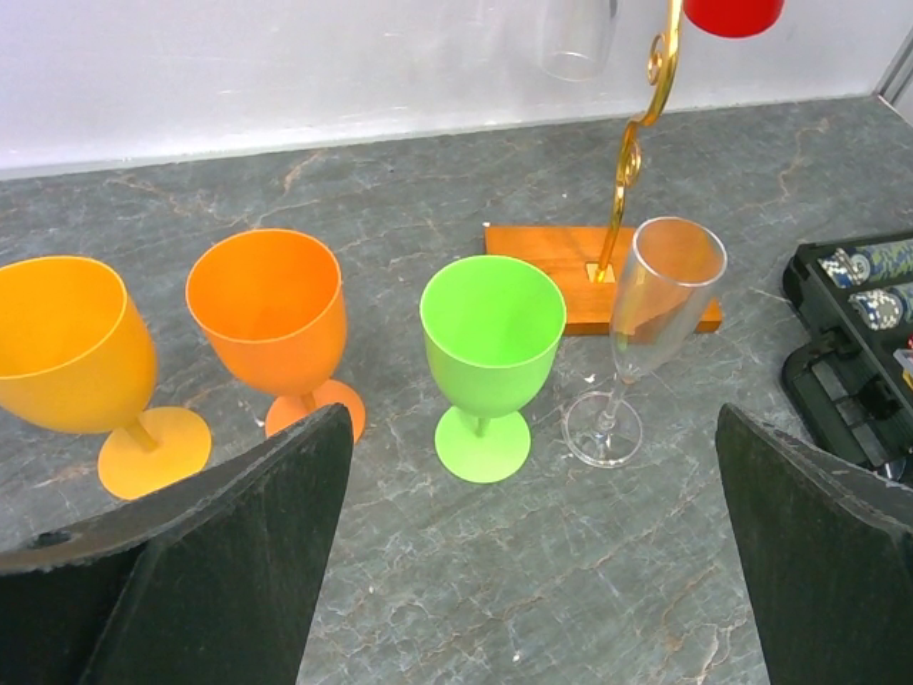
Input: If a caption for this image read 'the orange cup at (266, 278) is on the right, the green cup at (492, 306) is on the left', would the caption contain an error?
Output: Yes.
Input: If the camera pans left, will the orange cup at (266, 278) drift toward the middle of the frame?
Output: Yes.
